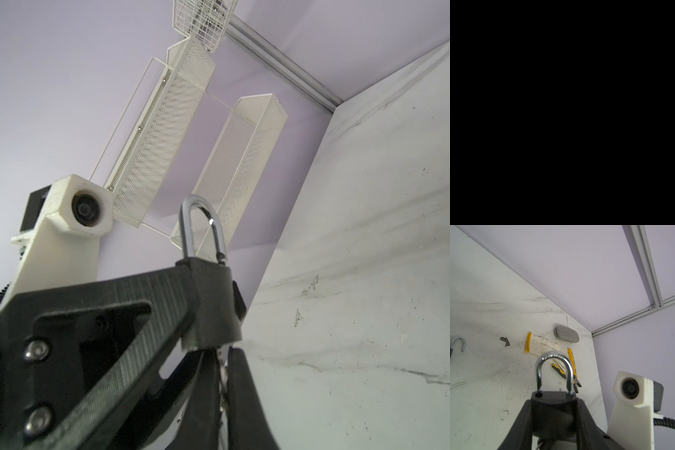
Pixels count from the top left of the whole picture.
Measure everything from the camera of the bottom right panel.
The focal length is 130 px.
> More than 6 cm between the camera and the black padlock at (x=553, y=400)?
yes
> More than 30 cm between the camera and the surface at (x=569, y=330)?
yes
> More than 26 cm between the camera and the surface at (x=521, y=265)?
yes
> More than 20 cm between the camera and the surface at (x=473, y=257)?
yes
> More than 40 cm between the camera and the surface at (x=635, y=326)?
yes
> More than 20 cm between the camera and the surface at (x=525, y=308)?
yes
